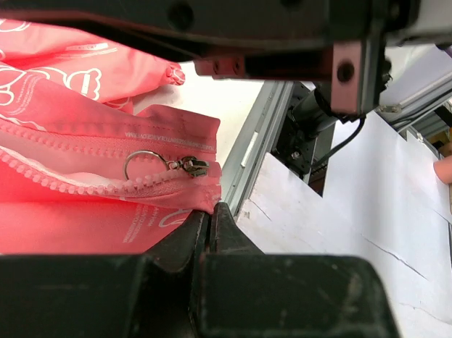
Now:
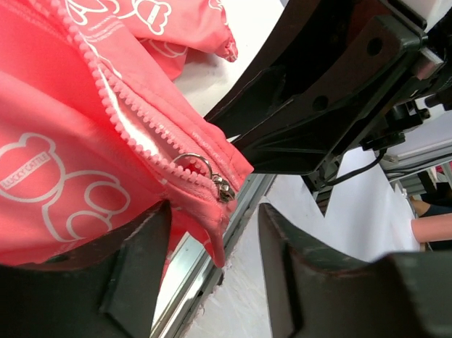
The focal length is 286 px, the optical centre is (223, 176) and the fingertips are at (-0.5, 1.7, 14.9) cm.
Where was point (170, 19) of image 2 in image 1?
[102, 82]
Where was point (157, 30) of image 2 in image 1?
[93, 96]
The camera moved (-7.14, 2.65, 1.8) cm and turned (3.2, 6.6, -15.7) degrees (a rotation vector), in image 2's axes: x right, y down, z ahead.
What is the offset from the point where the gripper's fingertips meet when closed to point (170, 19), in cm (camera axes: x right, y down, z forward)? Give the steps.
Match in image 1: (102, 82)
Lens distortion: small
With the camera's turn undone = (102, 82) rotated by (-3.2, -6.6, 15.7) degrees = (94, 60)
Parallax in x = 94 − 170 = -76 px
Pixels from centre = 94 − 223 = -129 px
Depth = (focal length × move right − pixels from centre × move ahead) ÷ parallax = (286 × (-7.14) − (-129) × 1.8) ÷ (-76) = (-2042.04 − (-232.2)) ÷ (-76) = -1809.84 ÷ (-76) = 23.8 cm
Right of the camera ≈ -4.5 cm
Down from the camera ≈ -13.2 cm
Offset = (right, down, depth) − fingertips = (-4.5, -13.2, 23.8) − (-0.5, 1.7, 14.9) = (-4.0, -14.9, 8.9) cm
Is that point where the fingertips would close? no
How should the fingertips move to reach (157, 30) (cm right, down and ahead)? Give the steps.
Match in image 1: (93, 96)
Lens distortion: small
With the camera's turn undone = (93, 96) rotated by (-3.2, -6.6, 15.7) degrees = (80, 71)
Parallax in x = 80 − 157 = -77 px
Pixels from centre = 80 − 223 = -143 px
Depth = (focal length × move right − pixels from centre × move ahead) ÷ parallax = (286 × (-7.14) − (-143) × 1.8) ÷ (-77) = (-2042.04 − (-257.4)) ÷ (-77) = -1784.64 ÷ (-77) = 23.2 cm
Right of the camera = (x − centre x) × depth ÷ focal length = (157 − 223) × 23.2 ÷ 286 = -5.4 cm
Down from the camera = (y − centre y) × depth ÷ focal length = (30 − 176) × 23.2 ÷ 286 = -11.8 cm
Offset = (right, down, depth) − fingertips = (-5.4, -11.8, 23.2) − (-0.5, 1.7, 14.9) = (-4.9, -13.5, 8.3) cm
Is that point where the fingertips would close? no
